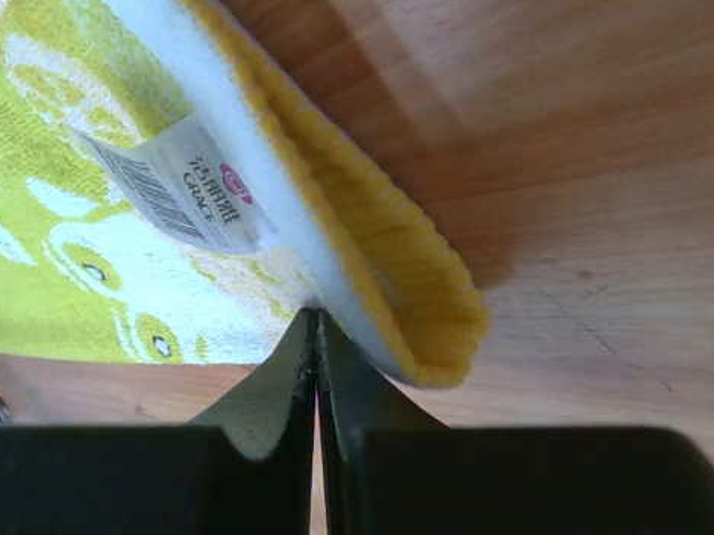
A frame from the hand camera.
Operator: Range to the spot at (443, 162)? In inches, please. Digits only.
Robot: 3.9
Operator: What's the distance to the spot at (150, 388) from the camera position? In inches, please. Digits only.
Robot: 11.1
Operator: checking depth order, the spot at (206, 238) or the spot at (360, 294) nearer the camera?
Robot: spot at (360, 294)
Operator: How far are the spot at (249, 223) and the spot at (150, 388) from each other? In inches, please. Digits only.
Robot: 7.3
Operator: Nearer to camera: the spot at (440, 258), or the spot at (640, 108)?
Robot: spot at (640, 108)
Operator: Can you estimate how far the spot at (360, 294) is from the spot at (443, 162)? In inches, please. Digits only.
Robot: 1.2
Operator: The spot at (249, 223) — depth? In inches, please. Digits only.
Robot: 5.0
Operator: Distance from the spot at (440, 258) to the spot at (206, 238)? In inches, please. Digits only.
Robot: 2.4
